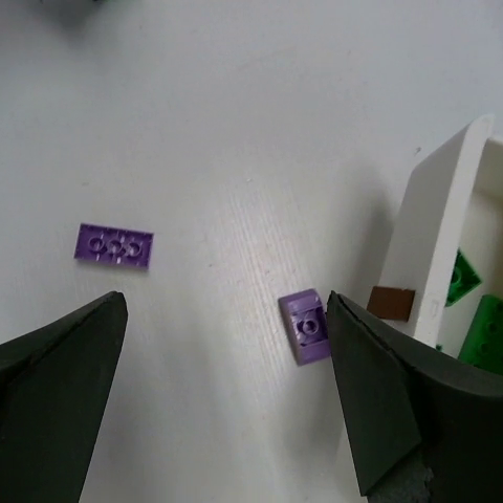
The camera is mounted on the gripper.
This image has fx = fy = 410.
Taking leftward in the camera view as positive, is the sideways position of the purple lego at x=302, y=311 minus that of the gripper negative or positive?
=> negative
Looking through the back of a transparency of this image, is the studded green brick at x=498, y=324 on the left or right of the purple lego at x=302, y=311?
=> left
